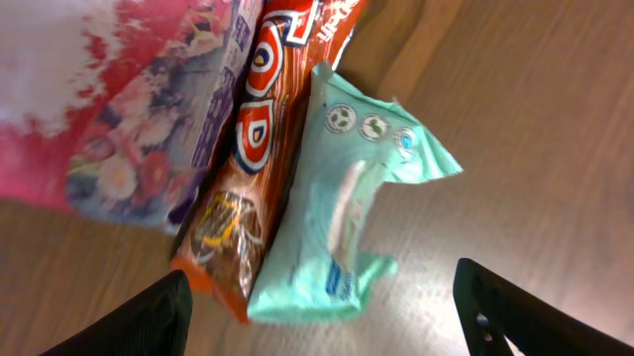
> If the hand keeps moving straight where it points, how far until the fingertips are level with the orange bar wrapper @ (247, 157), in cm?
5.9
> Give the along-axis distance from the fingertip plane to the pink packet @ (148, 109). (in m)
0.034
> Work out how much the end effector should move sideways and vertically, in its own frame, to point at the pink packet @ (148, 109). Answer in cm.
5.5 to the left; 4.7 up
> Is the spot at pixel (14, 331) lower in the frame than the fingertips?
yes
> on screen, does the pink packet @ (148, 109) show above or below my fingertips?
above
